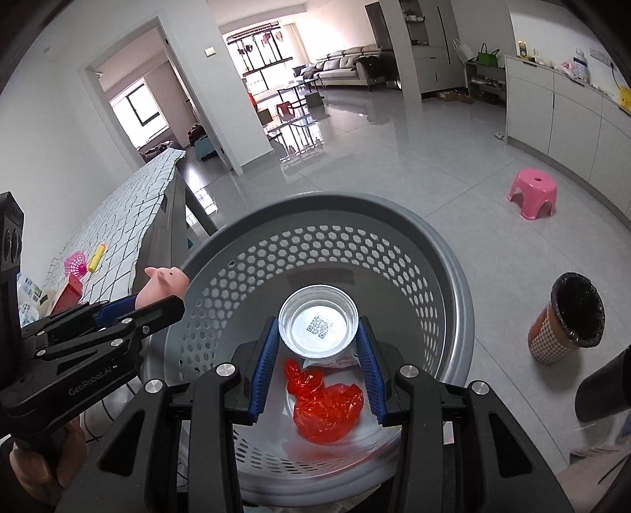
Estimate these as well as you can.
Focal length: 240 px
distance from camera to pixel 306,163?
~1.96 m
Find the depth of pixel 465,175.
~1.30 m
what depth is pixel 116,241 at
~0.32 m
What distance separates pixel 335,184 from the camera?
~1.60 m
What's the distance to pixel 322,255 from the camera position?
~0.29 m
